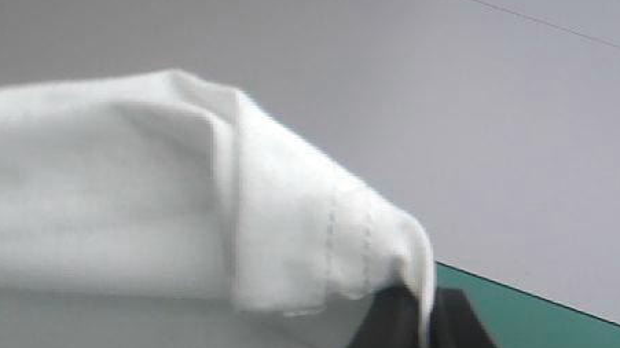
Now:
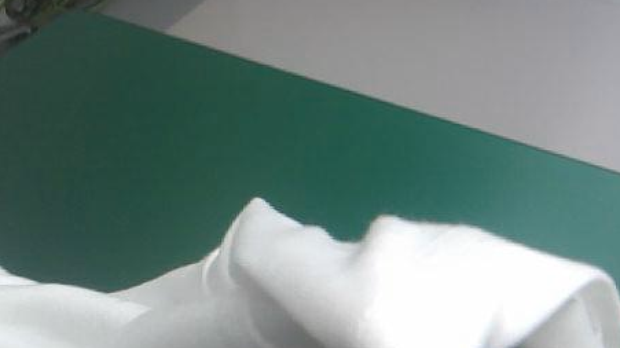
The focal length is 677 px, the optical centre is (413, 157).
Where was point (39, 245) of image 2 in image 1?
out of view
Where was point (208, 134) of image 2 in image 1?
out of view
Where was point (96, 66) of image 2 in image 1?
out of view
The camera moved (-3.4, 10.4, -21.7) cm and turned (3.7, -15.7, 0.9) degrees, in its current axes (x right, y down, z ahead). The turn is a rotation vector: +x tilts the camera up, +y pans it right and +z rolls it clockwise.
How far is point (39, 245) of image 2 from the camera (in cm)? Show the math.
Match in image 1: out of view, so can't triangulate
Estimated depth ≈ 67.3 cm
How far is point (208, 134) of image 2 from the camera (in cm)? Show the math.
Match in image 1: out of view, so can't triangulate
Estimated depth ≈ 79.0 cm
